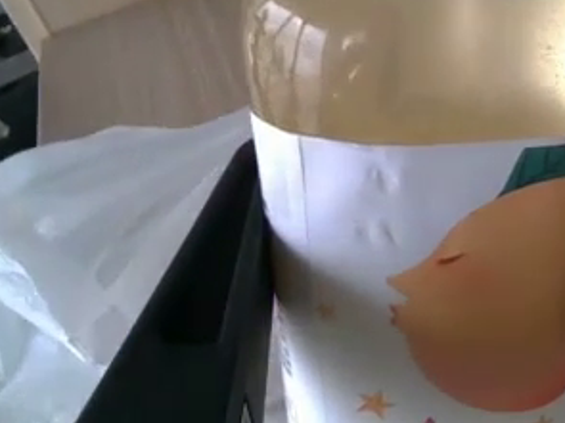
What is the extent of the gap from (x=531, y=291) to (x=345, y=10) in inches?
2.01

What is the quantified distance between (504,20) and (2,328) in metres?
0.123

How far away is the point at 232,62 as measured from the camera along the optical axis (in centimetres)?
41.3

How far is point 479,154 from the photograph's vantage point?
0.276ft

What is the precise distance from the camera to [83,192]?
0.522 feet

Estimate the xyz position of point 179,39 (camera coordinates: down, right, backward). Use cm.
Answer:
(-12.4, -7.2, -45.6)

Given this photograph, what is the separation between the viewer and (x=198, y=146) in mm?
174

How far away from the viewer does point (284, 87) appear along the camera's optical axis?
90 millimetres

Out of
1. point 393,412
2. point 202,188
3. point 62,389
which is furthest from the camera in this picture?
point 202,188

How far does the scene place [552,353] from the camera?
0.101 meters

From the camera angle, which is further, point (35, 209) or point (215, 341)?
point (35, 209)

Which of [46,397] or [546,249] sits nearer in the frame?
[546,249]

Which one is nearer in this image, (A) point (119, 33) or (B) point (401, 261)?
(B) point (401, 261)

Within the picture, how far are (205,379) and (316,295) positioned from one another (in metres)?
0.028

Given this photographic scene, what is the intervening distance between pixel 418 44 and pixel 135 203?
0.099 m

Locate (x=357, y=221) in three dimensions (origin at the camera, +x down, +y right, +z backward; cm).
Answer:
(0.1, 1.1, -9.2)

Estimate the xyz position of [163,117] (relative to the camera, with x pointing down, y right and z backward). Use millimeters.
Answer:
(-57, -70, -387)

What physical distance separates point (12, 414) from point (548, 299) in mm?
115

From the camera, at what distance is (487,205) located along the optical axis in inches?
3.44

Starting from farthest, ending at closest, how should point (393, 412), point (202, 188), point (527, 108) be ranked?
point (202, 188), point (393, 412), point (527, 108)

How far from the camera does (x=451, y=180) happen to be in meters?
0.086

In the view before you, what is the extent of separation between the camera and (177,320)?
0.088 meters
